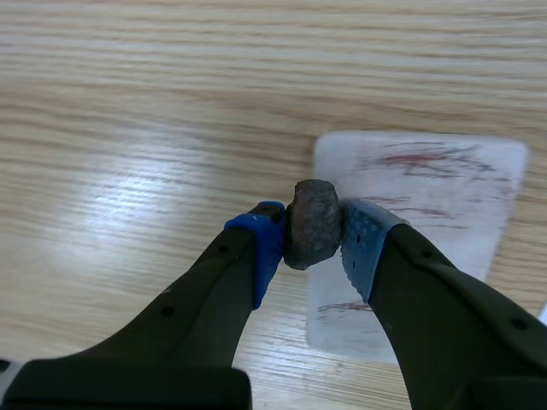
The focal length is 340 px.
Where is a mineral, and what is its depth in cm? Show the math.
Pixel: (311, 223)
Endpoints: (287, 223), (341, 226)
Apparent size = sqrt((341 - 287)**2 + (226 - 223)**2) = 54 px
True size ~ 2.0 cm
Depth = focal length * true size / apparent size = 340 * 2.0 / 54 = 12.6 cm
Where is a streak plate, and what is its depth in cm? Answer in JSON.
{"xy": [444, 184], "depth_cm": 10.6}
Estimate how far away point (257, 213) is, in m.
0.12
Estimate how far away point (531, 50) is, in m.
0.09
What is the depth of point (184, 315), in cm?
7.2
